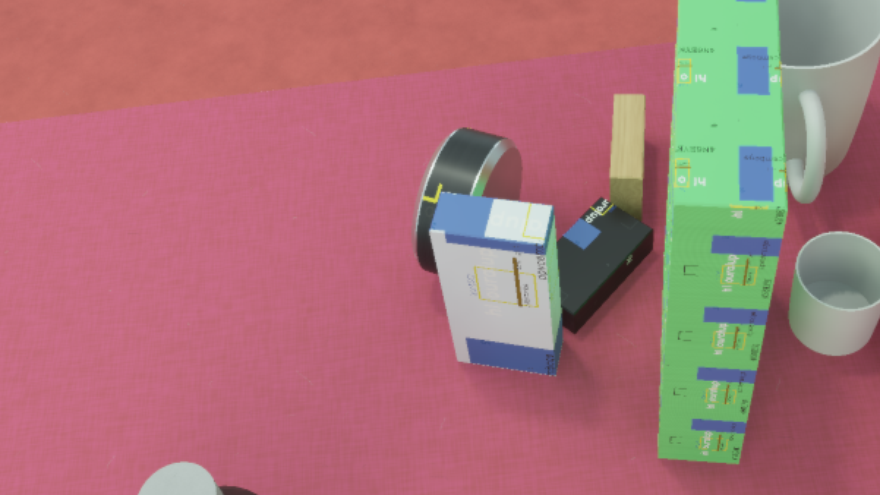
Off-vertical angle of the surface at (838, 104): 1 degree
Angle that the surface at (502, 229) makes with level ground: 0 degrees
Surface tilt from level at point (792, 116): 89 degrees
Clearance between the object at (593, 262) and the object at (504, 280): 0.6 cm
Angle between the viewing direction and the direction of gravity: 35 degrees
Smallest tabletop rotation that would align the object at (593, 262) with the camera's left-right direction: 47 degrees
